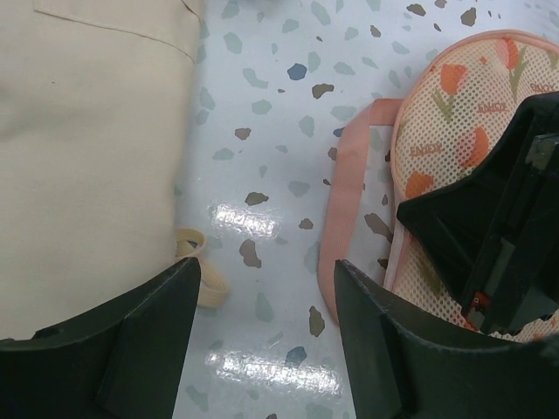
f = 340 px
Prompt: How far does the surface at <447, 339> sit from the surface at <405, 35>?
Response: About 0.28 m.

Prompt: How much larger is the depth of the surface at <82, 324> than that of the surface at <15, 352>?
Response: It's 0.03 m farther away.

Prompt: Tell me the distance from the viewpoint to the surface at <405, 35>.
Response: Roughly 0.28 m from the viewpoint.

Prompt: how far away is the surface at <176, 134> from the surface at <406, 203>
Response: I'd say 0.14 m.

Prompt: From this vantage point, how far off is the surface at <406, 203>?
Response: Estimated at 0.21 m.

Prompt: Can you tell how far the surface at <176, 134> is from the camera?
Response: Roughly 0.18 m.

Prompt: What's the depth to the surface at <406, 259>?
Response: The surface at <406, 259> sits about 0.21 m away.

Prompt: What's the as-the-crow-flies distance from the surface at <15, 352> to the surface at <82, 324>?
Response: I'd say 0.03 m.

